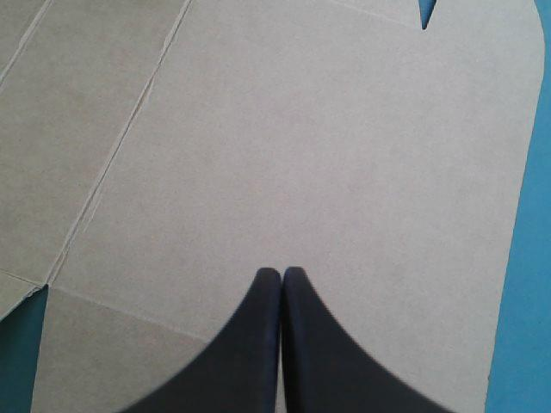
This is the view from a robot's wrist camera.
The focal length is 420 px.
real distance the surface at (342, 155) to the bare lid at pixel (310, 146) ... 24 millimeters
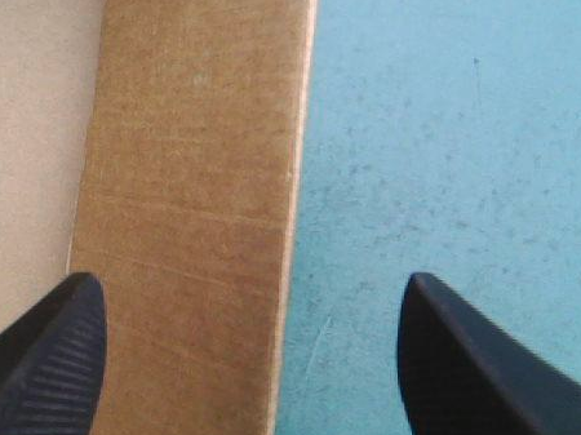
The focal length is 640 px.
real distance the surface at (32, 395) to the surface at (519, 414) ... 61 millimeters
